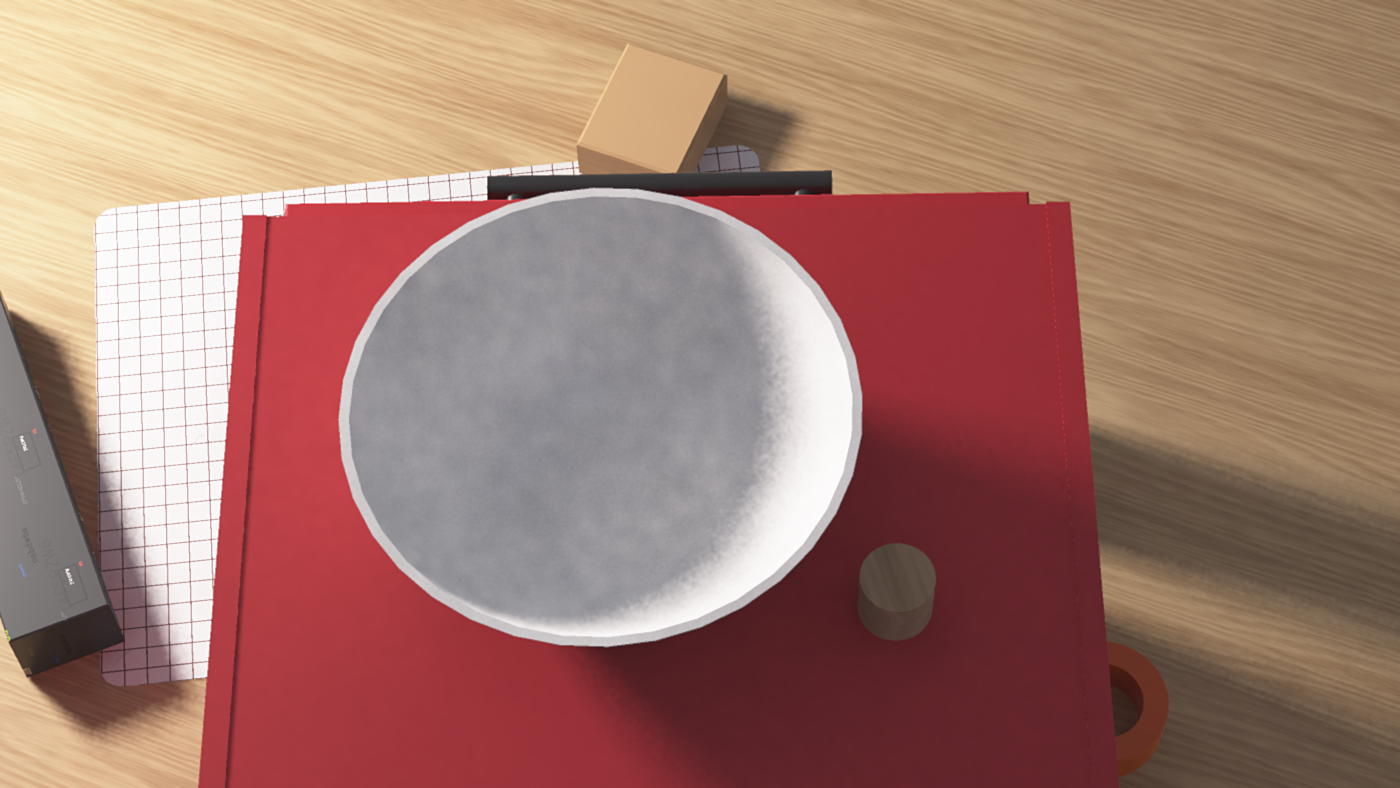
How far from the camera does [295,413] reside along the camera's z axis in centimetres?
93.5

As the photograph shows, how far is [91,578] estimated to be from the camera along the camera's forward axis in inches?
46.98

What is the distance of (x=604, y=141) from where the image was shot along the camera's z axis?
1306 millimetres

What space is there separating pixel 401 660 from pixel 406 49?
0.529 meters

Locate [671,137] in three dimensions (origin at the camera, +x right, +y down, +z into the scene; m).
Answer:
(-0.013, -0.113, 1.306)

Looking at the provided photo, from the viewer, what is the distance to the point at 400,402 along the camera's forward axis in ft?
2.982

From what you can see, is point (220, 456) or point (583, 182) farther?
point (220, 456)

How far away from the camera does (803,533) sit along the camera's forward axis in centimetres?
87.1

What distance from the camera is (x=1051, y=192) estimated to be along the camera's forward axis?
1.320 metres

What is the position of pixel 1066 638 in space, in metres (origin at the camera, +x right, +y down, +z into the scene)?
(0.110, 0.073, 0.893)

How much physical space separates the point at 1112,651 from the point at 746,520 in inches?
12.96

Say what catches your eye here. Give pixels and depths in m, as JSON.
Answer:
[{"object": "block", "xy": [652, 116], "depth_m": 1.312}]

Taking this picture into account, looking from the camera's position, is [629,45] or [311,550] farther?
[629,45]

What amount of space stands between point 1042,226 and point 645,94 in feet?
1.267

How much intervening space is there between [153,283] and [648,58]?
240 mm

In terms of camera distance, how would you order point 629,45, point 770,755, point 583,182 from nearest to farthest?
point 770,755 < point 583,182 < point 629,45

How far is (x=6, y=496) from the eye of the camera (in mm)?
1212

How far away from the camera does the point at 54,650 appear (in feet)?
3.939
